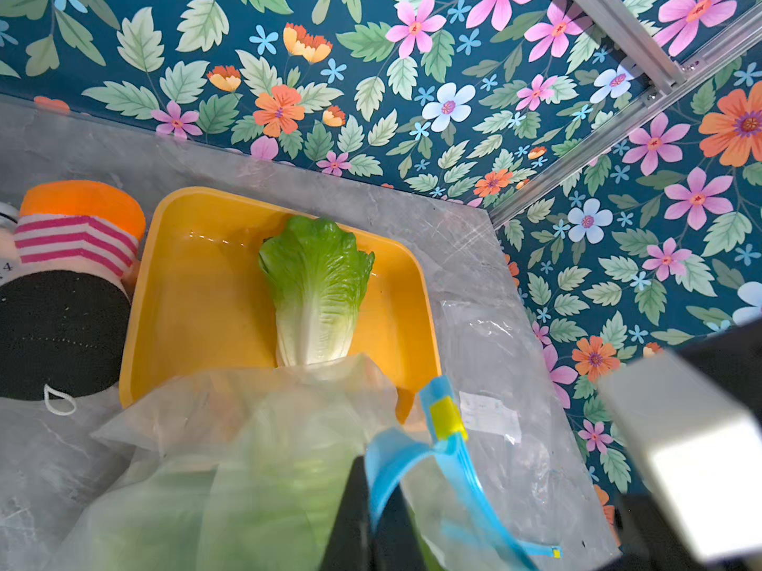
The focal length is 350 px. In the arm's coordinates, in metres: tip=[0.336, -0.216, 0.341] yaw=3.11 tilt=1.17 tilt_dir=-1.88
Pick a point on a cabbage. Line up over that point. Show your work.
Cabbage: pixel (316, 268)
Where the gripper would land: (180, 519)
Error right in the picture ≈ 0.061 m
Error up in the picture ≈ 0.223 m
Picture right, in the arm's axes = (cos(yaw), sin(yaw)) = (cos(3.11), sin(3.11)) = (-1.000, 0.032)
Picture up, in the arm's axes = (-sin(yaw), cos(yaw)) = (-0.032, -1.000)
Move = error right × picture right + error up × picture up = 0.061 × (-1.000, 0.032) + 0.223 × (-0.032, -1.000) = (-0.068, -0.221) m
New position = tip + move = (0.336, -0.216) + (-0.068, -0.221) = (0.268, -0.437) m
Distance to move = √((-0.068)² + (-0.221)²) = 0.231 m
Lined up to begin with (within 0.02 m)? 0.231 ≥ 0.02, so no
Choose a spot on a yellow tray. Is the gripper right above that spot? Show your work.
Yellow tray: pixel (203, 312)
Where the gripper would land: (180, 519)
Error right in the picture ≈ -0.032 m (measured in the arm's xy plane; from this camera angle, the point appears right of the landing spot)
Error up in the picture ≈ 0.184 m
Picture right, in the arm's axes = (cos(yaw), sin(yaw)) = (cos(3.11), sin(3.11)) = (-1.000, 0.032)
Picture up, in the arm's axes = (-sin(yaw), cos(yaw)) = (-0.032, -1.000)
Move = error right × picture right + error up × picture up = -0.032 × (-1.000, 0.032) + 0.184 × (-0.032, -1.000) = (0.026, -0.185) m
New position = tip + move = (0.336, -0.216) + (0.026, -0.185) = (0.362, -0.401) m
Distance to move = √(0.026² + (-0.185)²) = 0.187 m
Lined up (within 0.02 m)? 0.187 ≥ 0.02, so no
